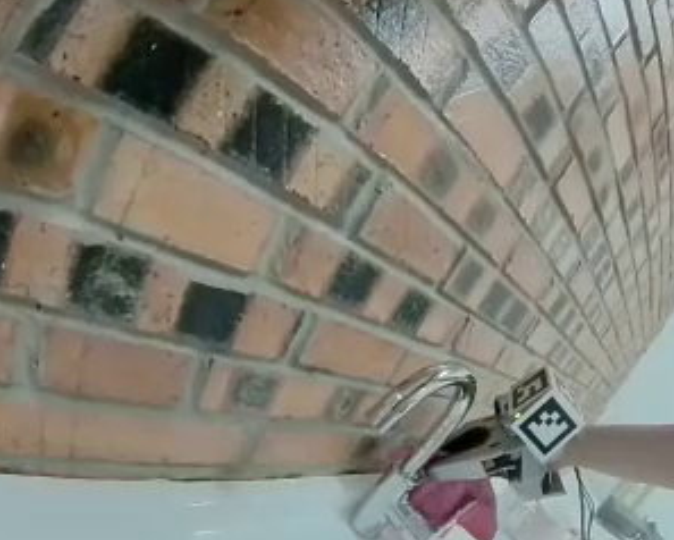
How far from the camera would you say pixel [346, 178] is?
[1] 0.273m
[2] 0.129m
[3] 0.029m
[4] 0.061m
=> 1
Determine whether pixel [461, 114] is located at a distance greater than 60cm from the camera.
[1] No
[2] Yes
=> 1
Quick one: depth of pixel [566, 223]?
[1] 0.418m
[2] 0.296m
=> 1
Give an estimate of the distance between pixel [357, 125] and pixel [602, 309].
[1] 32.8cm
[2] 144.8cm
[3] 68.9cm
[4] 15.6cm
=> 3
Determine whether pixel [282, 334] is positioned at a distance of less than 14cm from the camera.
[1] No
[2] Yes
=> 1
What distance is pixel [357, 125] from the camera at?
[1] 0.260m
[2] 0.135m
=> 1
